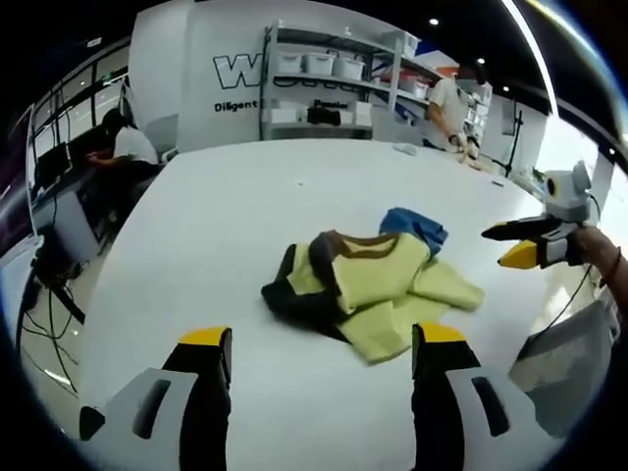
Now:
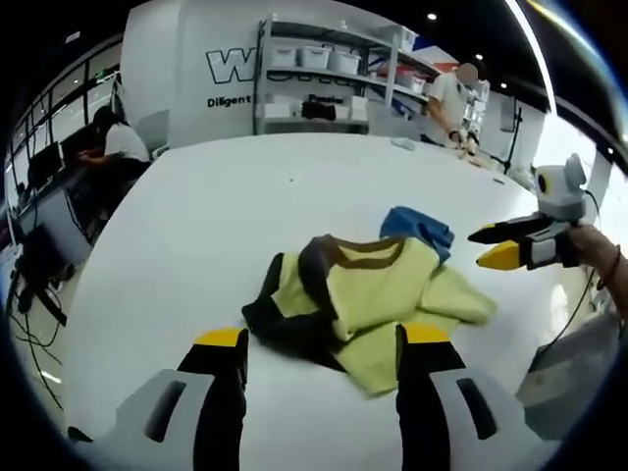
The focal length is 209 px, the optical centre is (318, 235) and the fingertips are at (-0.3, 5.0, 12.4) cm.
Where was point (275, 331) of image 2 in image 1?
[288, 307]
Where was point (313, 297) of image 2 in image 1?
[321, 279]
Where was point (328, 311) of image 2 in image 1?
[333, 290]
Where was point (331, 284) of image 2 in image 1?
[336, 269]
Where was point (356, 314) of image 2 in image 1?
[357, 294]
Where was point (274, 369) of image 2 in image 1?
[286, 340]
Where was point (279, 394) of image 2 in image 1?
[290, 362]
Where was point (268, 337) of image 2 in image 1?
[282, 312]
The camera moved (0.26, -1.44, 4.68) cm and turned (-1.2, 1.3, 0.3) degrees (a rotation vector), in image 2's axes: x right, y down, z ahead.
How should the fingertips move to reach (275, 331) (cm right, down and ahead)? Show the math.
Same point in image 1: (288, 307)
Lens distortion: too large to triangulate
Depth by eye ≈ 17.2 cm
Right of the camera ≈ -3.9 cm
Down from the camera ≈ 8.6 cm
From the fingertips = (right, down, depth) - fingertips = (-3.9, 8.6, 17.2) - (-0.3, 5.0, 12.4) = (-3.6, 3.6, 4.8) cm
If I closed now, would that point be between the fingertips? no
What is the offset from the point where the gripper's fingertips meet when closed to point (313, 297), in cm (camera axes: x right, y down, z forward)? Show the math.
Same point in image 1: (321, 279)
Lens distortion: small
Without the rotation = (321, 279) rotated by (1.2, -1.3, -0.3) degrees = (316, 274)
Shift in y = 274 - 297 = -23 px
Pixels from centre = 274 - 235 = 39 px
Depth = (focal length * move down - pixels from centre * move ahead) / shift = (209 * (-1.44) - 39 * 4.68) / (-23) = (-300.96 - 182.52) / (-23) = -483.48 / (-23) = 21.0 cm
Right of the camera ≈ -0.5 cm
Down from the camera ≈ 6.4 cm
From the fingertips = (right, down, depth) - fingertips = (-0.5, 6.4, 21.0) - (-0.3, 5.0, 12.4) = (-0.2, 1.4, 8.6) cm
If I closed now, would that point be between the fingertips? no
